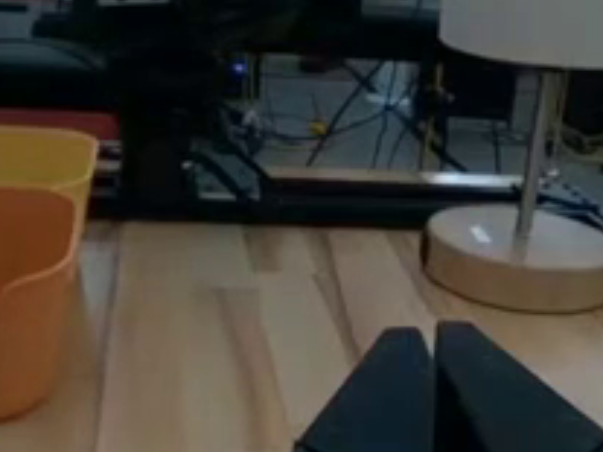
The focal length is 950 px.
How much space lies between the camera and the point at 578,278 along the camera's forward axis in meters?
0.638

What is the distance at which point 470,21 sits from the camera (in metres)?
0.620

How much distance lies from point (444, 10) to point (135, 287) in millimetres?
278

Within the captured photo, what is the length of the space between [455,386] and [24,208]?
0.489 meters

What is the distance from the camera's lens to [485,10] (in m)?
0.607

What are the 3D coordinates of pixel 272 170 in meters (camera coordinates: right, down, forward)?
(-0.027, -0.051, 0.884)

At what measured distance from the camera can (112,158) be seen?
811 millimetres

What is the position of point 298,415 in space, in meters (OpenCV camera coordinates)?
(-0.001, 0.095, 0.483)

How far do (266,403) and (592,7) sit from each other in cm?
31.3

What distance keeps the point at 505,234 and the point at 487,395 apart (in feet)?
2.027

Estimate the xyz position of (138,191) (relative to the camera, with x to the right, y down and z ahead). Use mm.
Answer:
(-128, -28, 751)

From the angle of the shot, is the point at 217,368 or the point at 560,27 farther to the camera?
the point at 560,27

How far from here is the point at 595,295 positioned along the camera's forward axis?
25.57 inches

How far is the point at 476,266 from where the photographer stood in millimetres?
642

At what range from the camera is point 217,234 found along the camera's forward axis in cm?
72.9

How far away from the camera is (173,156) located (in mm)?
748

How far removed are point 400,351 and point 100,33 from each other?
48.6 cm

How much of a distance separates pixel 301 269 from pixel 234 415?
21.1 cm

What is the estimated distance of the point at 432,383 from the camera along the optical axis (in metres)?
0.089
